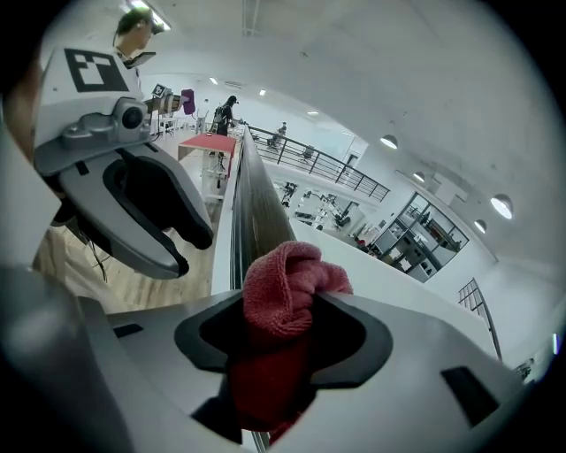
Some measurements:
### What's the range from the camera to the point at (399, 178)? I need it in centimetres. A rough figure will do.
Close to 565 centimetres.

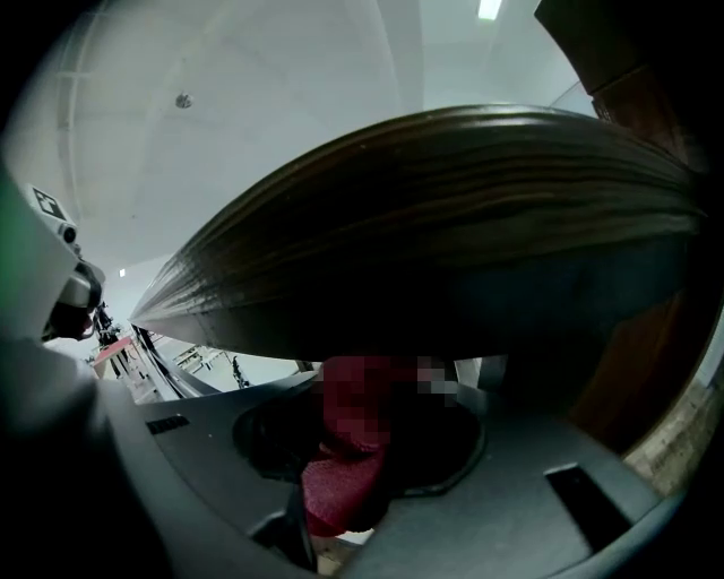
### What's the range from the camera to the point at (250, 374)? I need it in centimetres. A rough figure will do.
Close to 324 centimetres.

